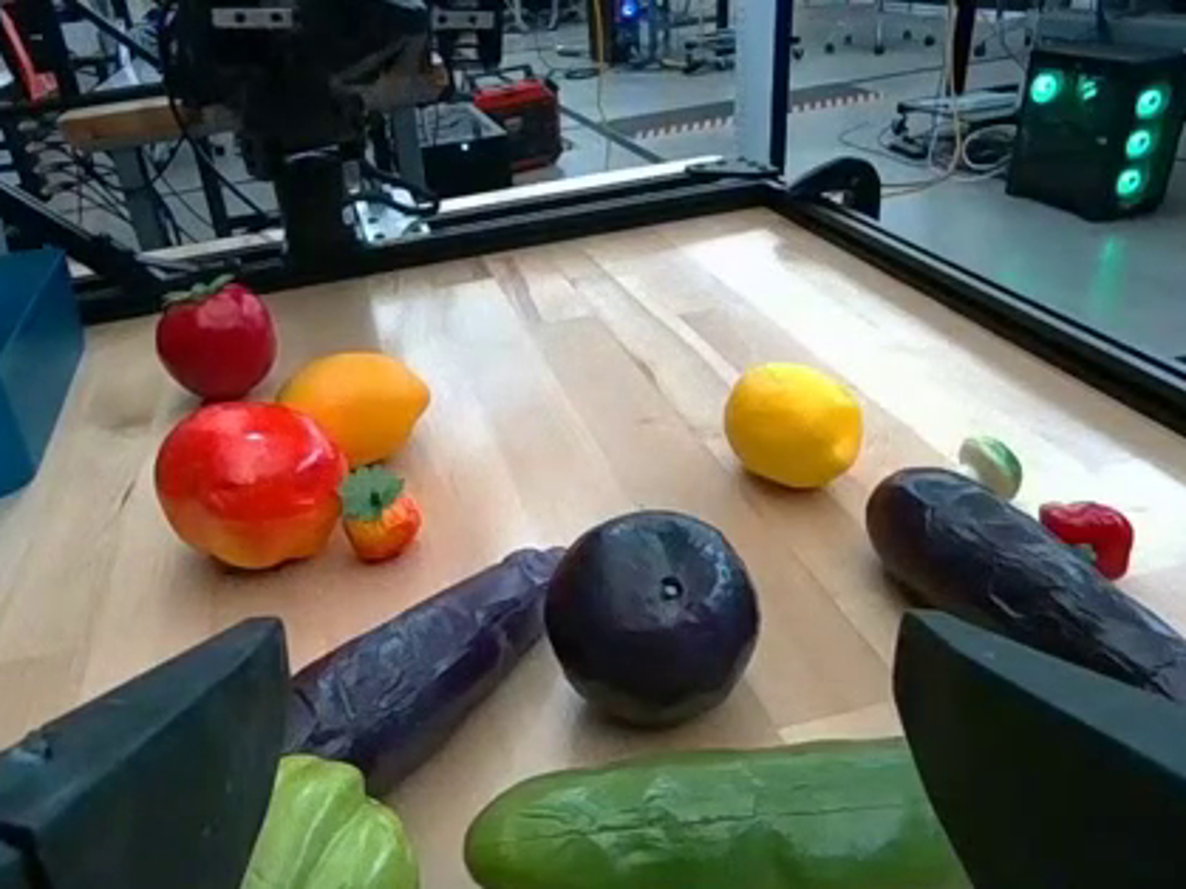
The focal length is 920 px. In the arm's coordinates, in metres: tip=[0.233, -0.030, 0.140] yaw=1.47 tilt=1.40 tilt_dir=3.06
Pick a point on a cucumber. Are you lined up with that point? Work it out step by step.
Cucumber: pixel (706, 830)
Spot straight below the gripper: below the image
Gap right in the image: about 0.029 m
Gap up in the image: about 0.066 m
Image right, in the arm's axes = (cos(yaw), sin(yaw)) = (cos(1.47), sin(1.47)) = (0.101, 0.995)
Image up, in the arm's axes = (-sin(yaw), cos(yaw)) = (-0.995, 0.101)
Move = gap right * image right + gap up * image up = 0.029 * (0.101, 0.995) + 0.066 * (-0.995, 0.101) = (-0.063, 0.036) m
New position = tip + move = (0.233, -0.030) + (-0.063, 0.036) = (0.170, 0.006) m
Length of the move = sqrt((-0.063)^2 + 0.036^2) = 0.073 m
Lined up (within 0.02 m)? 0.073 >= 0.02, so no
